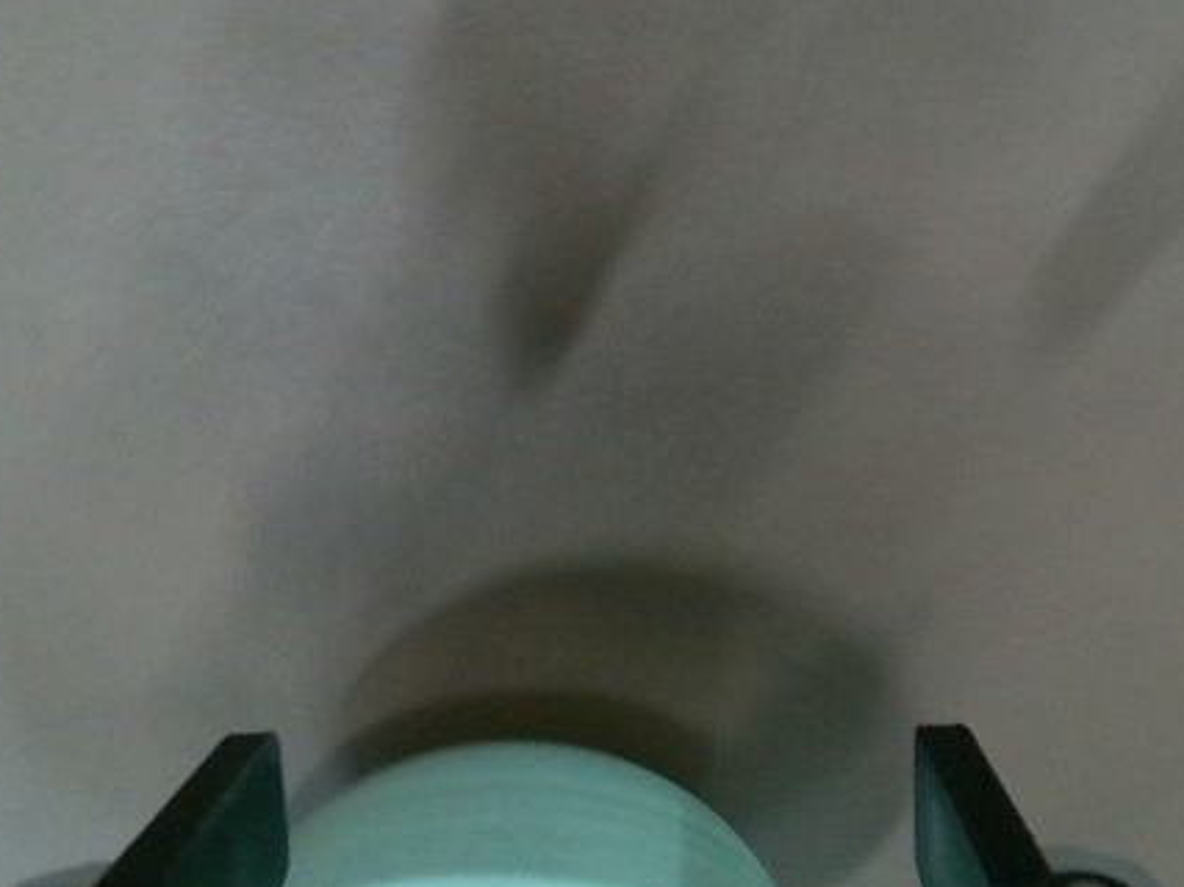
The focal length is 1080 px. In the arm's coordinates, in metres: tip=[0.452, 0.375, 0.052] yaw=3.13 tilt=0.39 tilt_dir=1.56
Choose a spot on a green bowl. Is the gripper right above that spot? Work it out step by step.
Green bowl: at (486, 874)
Going straight down, the gripper lands at: (616, 515)
Offset right in the picture ~ -0.021 m
Offset up in the picture ~ -0.032 m
Picture right, in the arm's axes = (cos(yaw), sin(yaw)) = (cos(3.13), sin(3.13)) = (-1.000, 0.012)
Picture up, in the arm's axes = (-sin(yaw), cos(yaw)) = (-0.012, -1.000)
Move = offset right * picture right + offset up * picture up = -0.021 * (-1.000, 0.012) + (-0.032) * (-0.012, -1.000) = (0.021, 0.032) m
New position = tip + move = (0.452, 0.375) + (0.021, 0.032) = (0.473, 0.407) m
Distance to move = sqrt(0.021**2 + 0.032**2) = 0.038 m
Lined up (within 0.02 m)? 0.038 >= 0.02, so no
